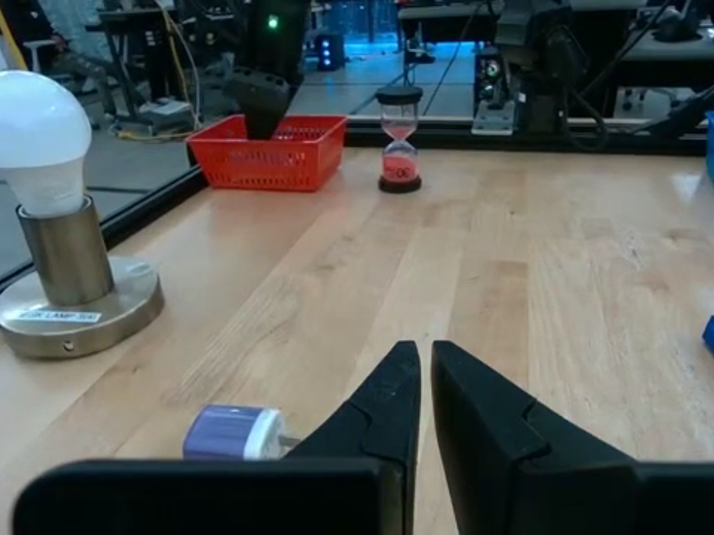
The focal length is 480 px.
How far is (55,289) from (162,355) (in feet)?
0.27

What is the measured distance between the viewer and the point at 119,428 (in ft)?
0.81

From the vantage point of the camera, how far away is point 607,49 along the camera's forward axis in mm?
804

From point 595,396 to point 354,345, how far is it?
13.4 cm

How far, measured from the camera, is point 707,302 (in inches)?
11.76

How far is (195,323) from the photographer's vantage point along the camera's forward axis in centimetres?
32.1

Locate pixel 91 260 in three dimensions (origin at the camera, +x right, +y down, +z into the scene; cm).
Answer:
(-16.6, -0.4, 30.7)

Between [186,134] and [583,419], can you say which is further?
[186,134]

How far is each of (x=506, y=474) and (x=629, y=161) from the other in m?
0.58

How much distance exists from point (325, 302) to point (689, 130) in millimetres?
481

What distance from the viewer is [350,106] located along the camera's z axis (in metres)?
3.98

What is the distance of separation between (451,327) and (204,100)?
4.22 metres

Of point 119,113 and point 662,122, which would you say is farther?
point 119,113

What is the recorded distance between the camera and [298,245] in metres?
0.41

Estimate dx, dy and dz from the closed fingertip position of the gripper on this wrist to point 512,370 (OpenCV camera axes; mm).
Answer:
(71, 36, 151)

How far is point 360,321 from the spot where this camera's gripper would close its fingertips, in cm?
20.2

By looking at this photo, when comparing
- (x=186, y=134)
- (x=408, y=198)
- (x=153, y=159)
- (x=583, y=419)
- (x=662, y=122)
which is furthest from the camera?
(x=186, y=134)

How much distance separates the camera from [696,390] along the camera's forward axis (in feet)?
0.78

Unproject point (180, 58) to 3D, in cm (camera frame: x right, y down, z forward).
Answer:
(-140.1, -166.6, 389.2)

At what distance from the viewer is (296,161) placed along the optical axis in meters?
0.50

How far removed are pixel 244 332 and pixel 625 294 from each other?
0.25 meters

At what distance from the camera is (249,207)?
0.49 meters

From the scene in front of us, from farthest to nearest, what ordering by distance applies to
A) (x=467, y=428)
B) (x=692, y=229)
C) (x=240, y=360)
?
(x=692, y=229)
(x=240, y=360)
(x=467, y=428)

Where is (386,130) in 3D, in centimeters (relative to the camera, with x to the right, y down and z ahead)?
(3.0, -13.8, 48.5)

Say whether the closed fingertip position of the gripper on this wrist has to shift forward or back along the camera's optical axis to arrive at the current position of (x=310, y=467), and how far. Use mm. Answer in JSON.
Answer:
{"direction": "back", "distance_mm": 74}

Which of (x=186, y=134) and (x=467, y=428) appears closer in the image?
(x=467, y=428)

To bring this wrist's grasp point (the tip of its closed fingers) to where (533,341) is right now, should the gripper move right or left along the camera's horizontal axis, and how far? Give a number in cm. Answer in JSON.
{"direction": "right", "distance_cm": 9.0}
